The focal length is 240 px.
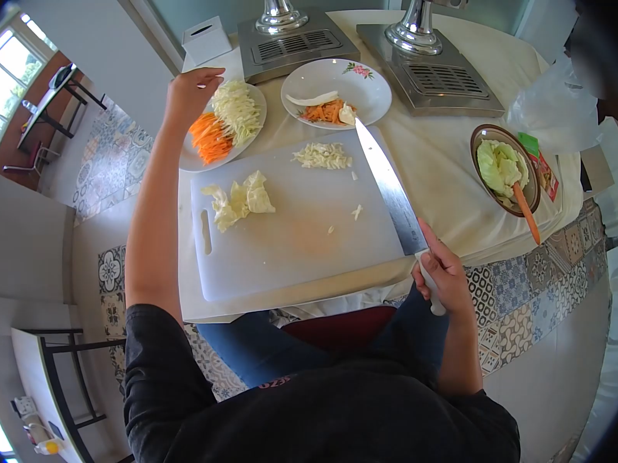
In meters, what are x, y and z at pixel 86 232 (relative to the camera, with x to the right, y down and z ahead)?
(-1.845, -0.013, 1.324)

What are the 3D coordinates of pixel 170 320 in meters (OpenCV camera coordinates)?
(-0.161, 0.105, 0.230)

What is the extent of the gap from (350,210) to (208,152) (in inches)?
10.55

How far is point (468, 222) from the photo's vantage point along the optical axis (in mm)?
336

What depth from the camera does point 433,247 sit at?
29.0cm

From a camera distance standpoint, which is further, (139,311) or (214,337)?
(214,337)

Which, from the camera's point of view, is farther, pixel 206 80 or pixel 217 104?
pixel 217 104

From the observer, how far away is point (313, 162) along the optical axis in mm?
367

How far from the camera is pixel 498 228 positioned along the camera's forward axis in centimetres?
33.1

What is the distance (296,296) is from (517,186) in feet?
1.435

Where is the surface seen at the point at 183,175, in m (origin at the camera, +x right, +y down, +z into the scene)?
(-0.235, -0.107, 0.395)

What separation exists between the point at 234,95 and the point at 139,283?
13.70 inches

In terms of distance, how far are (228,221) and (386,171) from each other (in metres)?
0.241

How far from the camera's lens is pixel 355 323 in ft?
1.913

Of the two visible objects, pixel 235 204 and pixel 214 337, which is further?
pixel 214 337

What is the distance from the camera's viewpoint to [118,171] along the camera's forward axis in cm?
141.0

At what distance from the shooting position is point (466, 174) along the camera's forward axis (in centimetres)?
35.5

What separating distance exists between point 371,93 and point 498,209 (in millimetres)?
324

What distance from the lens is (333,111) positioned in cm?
37.0

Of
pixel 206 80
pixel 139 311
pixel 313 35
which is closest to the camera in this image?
pixel 139 311

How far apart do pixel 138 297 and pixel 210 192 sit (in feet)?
0.656

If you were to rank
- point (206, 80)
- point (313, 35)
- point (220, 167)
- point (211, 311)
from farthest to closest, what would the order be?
point (313, 35) → point (220, 167) → point (211, 311) → point (206, 80)

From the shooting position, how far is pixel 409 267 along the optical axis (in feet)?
1.074
